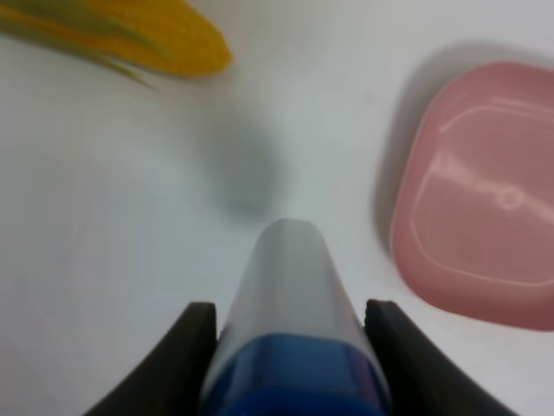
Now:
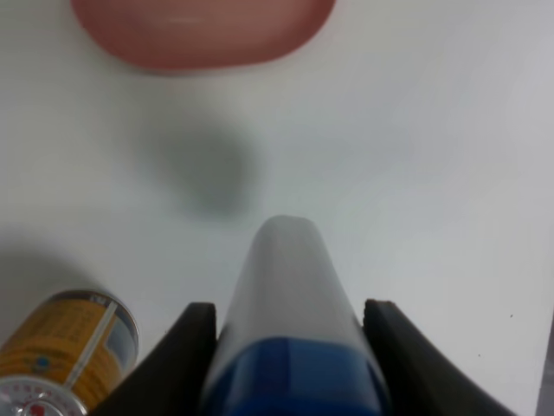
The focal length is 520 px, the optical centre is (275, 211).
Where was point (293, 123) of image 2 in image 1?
[533, 373]
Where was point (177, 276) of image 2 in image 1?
out of view
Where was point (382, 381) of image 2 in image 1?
on the gripper
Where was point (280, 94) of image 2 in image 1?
[530, 344]
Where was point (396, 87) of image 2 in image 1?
out of view
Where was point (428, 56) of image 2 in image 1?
out of view
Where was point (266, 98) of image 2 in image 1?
[516, 344]
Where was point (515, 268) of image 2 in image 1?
out of view
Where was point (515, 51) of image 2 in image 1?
out of view
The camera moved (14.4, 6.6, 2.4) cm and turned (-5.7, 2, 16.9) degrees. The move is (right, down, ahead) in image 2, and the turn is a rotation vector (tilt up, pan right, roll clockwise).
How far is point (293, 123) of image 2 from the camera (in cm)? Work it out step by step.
In image 1: (533, 373)
Lens distortion: small
Corrected for the turn = (533, 373) rotated by (5.7, -2, -16.9) degrees = (534, 241)
Shift in x = 534 − 293 = 241 px
Pixels from centre = 534 − 275 = 259 px
Depth = (focal length × move right − pixels from centre × move ahead) / shift = (520 × 14.4 − 259 × 2.4) / 241 = (7488 − 621.6) / 241 = 6866.4 / 241 = 28.5 cm
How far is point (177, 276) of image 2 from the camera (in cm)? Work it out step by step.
In image 1: out of view, so can't triangulate
Depth ≈ 30.1 cm
